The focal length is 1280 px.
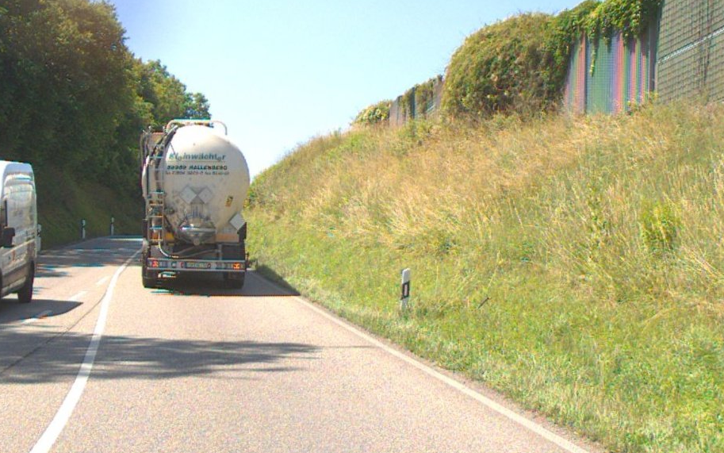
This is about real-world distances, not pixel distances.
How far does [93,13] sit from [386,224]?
4094 centimetres

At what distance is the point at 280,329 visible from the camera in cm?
1974

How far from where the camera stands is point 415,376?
1387 cm

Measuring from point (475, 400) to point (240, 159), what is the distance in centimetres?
1813

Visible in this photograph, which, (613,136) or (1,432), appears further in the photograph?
(613,136)

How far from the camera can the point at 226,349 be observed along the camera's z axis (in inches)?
664

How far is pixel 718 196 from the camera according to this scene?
17637mm

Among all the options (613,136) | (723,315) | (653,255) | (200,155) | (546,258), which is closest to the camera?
(723,315)

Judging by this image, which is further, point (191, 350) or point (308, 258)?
point (308, 258)

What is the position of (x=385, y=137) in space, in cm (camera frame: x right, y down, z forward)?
(91, -330, 5024)

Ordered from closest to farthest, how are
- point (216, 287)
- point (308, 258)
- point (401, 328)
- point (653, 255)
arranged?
point (653, 255) < point (401, 328) < point (216, 287) < point (308, 258)

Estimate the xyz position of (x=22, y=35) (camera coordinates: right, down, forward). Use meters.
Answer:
(-14.54, -7.80, 54.48)

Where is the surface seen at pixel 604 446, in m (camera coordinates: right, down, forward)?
(1.78, 1.54, 9.46)

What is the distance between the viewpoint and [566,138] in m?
29.4

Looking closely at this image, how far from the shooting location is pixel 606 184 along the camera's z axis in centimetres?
1916

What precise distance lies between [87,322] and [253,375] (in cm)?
830

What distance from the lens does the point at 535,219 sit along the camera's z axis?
23063mm

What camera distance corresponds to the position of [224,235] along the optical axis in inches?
1168

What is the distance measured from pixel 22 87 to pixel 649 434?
166 ft

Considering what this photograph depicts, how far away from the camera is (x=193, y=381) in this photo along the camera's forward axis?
13395mm

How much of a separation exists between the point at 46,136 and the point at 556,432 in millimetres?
56904

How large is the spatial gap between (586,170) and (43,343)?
34.7 feet

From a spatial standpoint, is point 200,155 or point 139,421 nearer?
point 139,421
